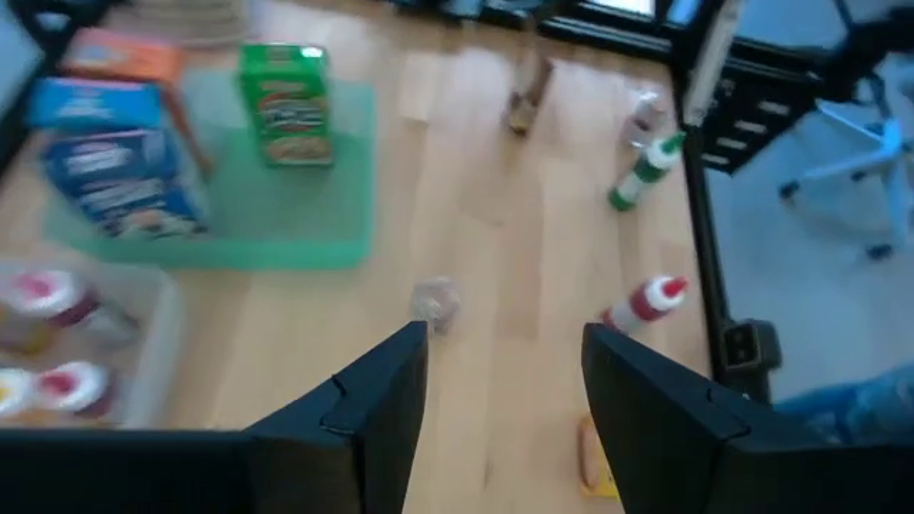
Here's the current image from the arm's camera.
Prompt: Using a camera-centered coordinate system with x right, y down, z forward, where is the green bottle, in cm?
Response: (19.9, -10.3, 46.4)

